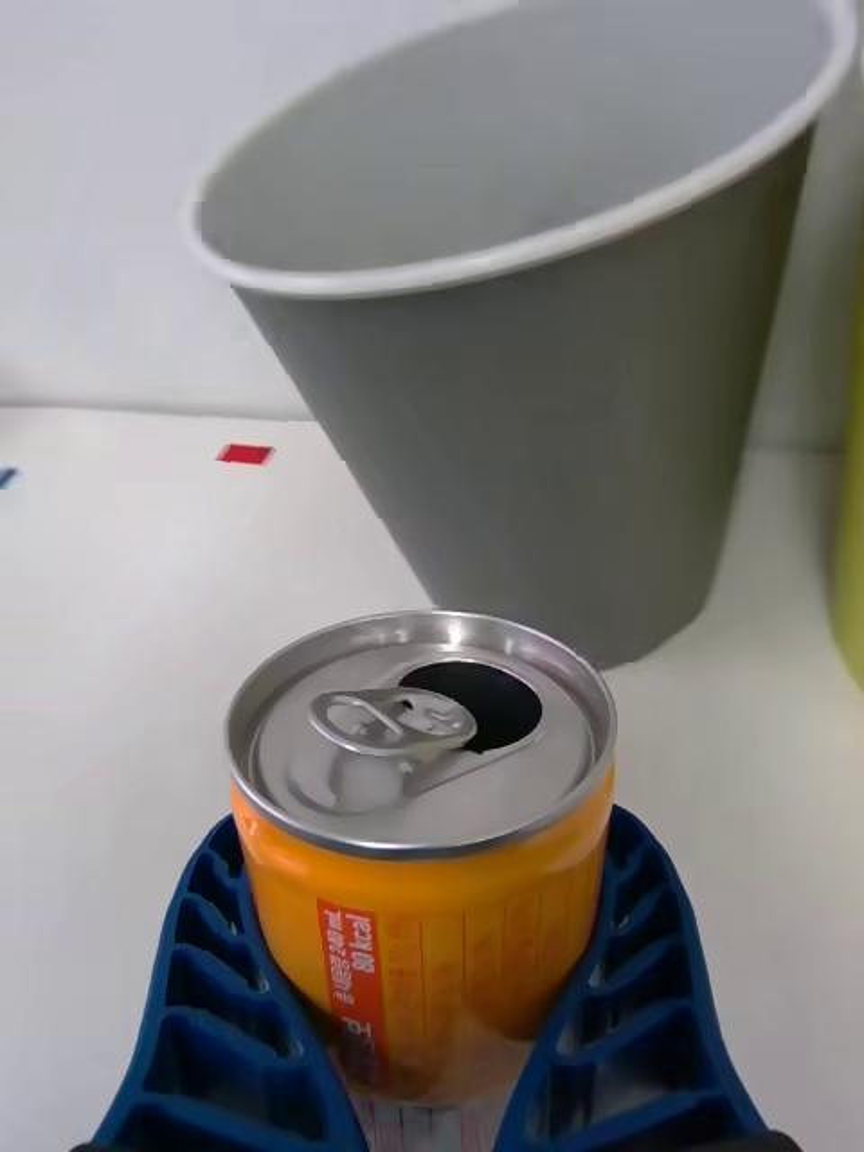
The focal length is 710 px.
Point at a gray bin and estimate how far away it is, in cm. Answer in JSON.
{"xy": [540, 342], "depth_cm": 17.9}
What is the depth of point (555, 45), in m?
0.27
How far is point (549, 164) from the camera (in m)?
0.30
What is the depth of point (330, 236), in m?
0.28
